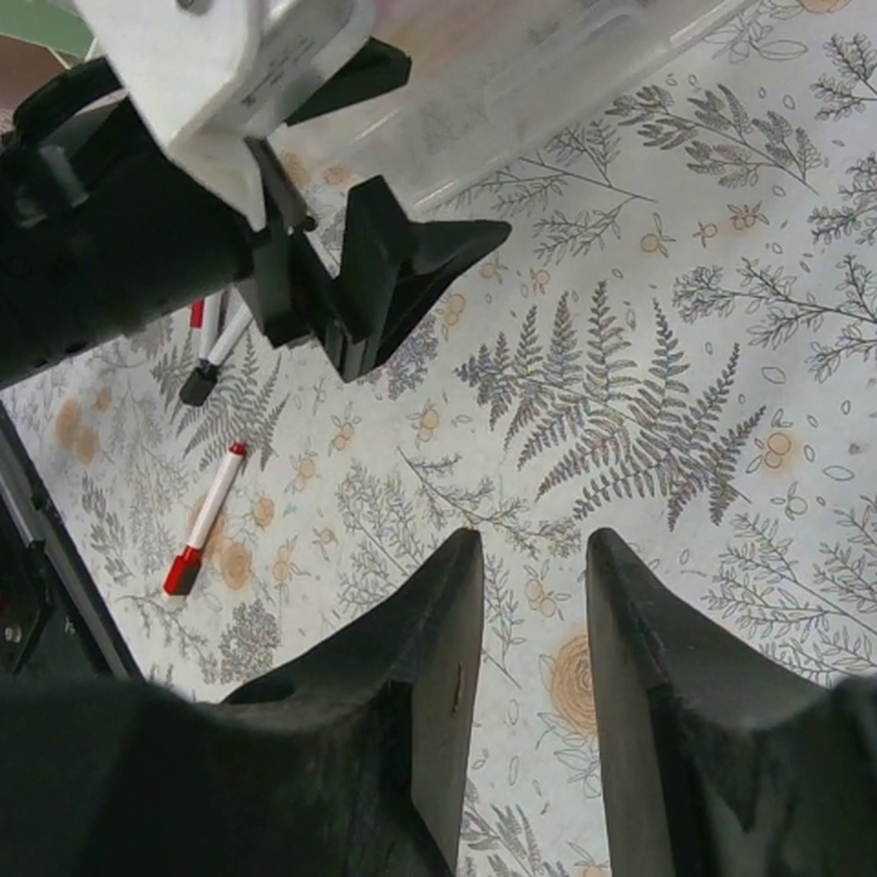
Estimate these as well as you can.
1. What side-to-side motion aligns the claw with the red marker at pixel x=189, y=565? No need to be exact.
Measured sideways from the fingers, the position of the red marker at pixel x=189, y=565 is 22 centimeters left.
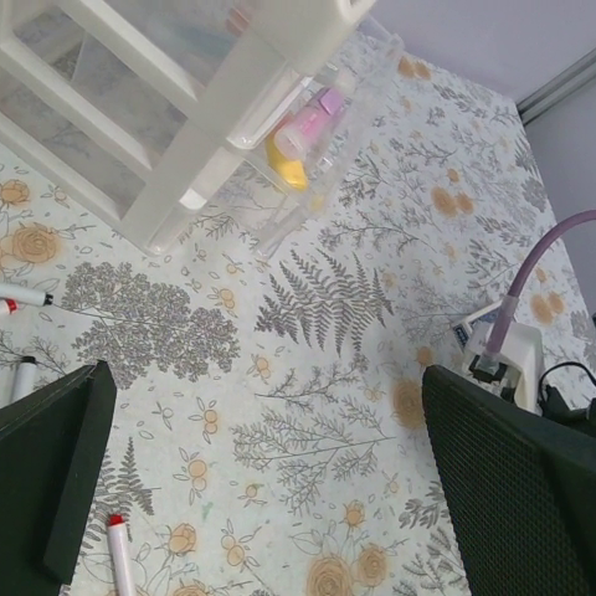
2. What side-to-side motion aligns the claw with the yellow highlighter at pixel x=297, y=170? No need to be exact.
Measured sideways from the fingers, the position of the yellow highlighter at pixel x=297, y=170 is 2 centimeters right.
